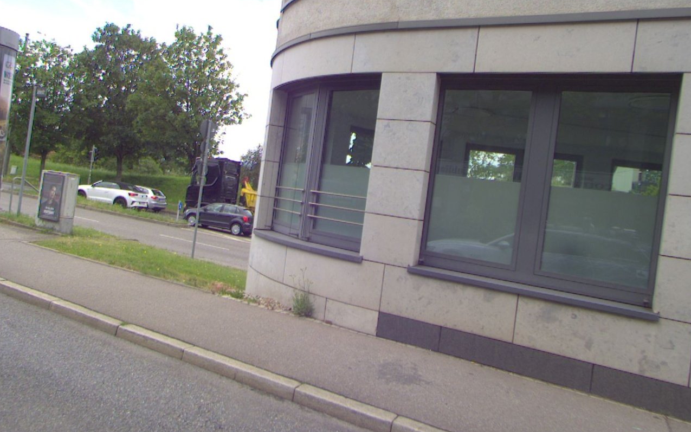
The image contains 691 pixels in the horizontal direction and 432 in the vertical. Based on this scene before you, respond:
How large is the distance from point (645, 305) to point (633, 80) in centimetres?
193

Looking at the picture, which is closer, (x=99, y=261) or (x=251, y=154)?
(x=99, y=261)

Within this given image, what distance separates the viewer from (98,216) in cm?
2345

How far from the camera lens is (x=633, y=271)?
5119 mm

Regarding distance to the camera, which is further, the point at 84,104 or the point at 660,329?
the point at 84,104

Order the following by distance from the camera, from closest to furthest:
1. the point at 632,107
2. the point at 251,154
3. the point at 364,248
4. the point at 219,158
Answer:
the point at 364,248, the point at 632,107, the point at 219,158, the point at 251,154

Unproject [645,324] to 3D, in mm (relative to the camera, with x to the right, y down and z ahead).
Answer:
(2532, 877, 4889)

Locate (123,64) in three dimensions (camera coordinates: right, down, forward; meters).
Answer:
(-17.53, -11.57, 40.40)

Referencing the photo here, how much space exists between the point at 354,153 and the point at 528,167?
192 centimetres

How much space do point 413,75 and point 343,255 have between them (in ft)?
6.67

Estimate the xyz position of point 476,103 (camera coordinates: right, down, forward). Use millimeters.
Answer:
(1862, -1558, 7847)

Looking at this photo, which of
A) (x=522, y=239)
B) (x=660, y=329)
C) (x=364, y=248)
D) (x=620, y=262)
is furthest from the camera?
(x=364, y=248)

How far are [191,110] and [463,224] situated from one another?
32.7 meters

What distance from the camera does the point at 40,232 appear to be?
9.97m

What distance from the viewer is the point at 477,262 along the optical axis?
18.6 ft

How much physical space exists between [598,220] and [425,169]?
1648mm

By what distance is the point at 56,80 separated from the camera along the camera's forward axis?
3494 cm

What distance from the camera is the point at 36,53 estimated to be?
116 feet

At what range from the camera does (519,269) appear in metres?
5.51

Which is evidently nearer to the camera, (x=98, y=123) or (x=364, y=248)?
(x=364, y=248)

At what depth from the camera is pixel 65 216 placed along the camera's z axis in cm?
1008

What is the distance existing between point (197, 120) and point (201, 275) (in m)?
22.8

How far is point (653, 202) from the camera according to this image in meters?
5.09
